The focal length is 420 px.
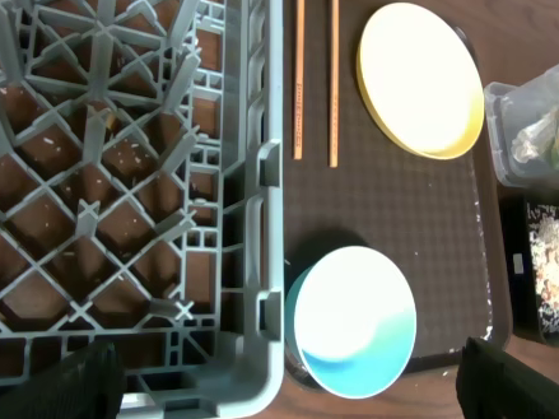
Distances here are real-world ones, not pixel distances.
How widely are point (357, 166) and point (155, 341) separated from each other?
25.0 centimetres

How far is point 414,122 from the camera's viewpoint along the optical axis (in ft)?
1.53

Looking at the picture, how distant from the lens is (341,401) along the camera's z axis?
0.36 metres

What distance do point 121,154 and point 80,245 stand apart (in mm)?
73

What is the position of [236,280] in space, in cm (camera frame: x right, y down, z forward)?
(-3.3, 5.4, 31.4)

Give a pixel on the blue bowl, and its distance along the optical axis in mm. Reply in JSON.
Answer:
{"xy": [355, 320], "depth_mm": 372}

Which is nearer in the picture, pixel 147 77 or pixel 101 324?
pixel 101 324

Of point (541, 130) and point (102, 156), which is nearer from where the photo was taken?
point (102, 156)

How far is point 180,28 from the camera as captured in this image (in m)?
0.32

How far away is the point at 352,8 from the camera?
1.504 feet

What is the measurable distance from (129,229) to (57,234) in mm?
47

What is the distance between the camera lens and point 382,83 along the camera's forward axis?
1.490ft

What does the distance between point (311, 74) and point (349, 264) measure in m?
0.19

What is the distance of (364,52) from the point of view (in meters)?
0.44

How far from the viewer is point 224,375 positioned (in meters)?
0.28

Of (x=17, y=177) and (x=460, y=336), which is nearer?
(x=17, y=177)

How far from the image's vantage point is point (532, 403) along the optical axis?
0.07 metres

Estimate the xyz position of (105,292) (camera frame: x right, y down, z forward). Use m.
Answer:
(-0.123, 0.058, 0.290)
